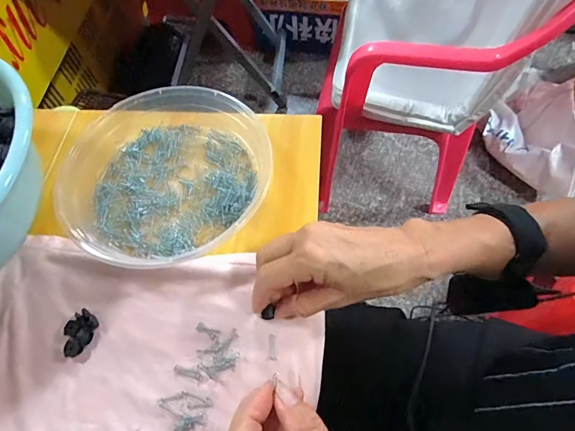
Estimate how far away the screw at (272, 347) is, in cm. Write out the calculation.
Edges: (272, 333), (272, 360)
True span ≈ 2.2 cm
Span in the image = 360 - 333 = 27 px
Focal length ≈ 370 px
Distance = focal length * true span / span in the image = 370 * 2.2 / 27 = 30.1 cm
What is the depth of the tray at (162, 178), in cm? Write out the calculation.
Edges: (56, 176), (271, 176)
True span ≈ 21.8 cm
Span in the image = 271 - 56 = 215 px
Distance = focal length * true span / span in the image = 370 * 21.8 / 215 = 37.5 cm
